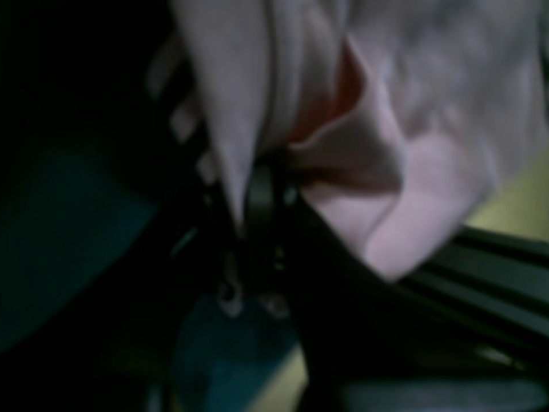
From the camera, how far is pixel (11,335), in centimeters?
about 9.4 cm
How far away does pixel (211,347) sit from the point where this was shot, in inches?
about 5.1 in
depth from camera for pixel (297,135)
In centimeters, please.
about 11.7 cm
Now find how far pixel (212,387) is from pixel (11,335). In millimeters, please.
about 80 mm
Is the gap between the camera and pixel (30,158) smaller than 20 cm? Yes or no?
yes
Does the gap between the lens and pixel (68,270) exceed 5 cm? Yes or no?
yes
